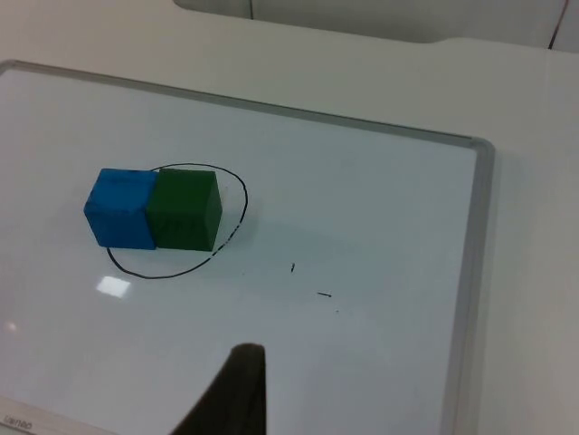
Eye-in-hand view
Q1. Does the green cube near [184, 208] appear to the left or to the right of the whiteboard near [366, 207] in the frame?
a: right b: left
A1. b: left

Q2. In the wrist camera image, does the blue cube near [118, 201] need to be moved right or left to be at the whiteboard near [366, 207]?
a: left b: right
A2. b: right

Q3. Is the blue cube near [118, 201] wider than 110 millimeters across?
a: No b: Yes
A3. a: No

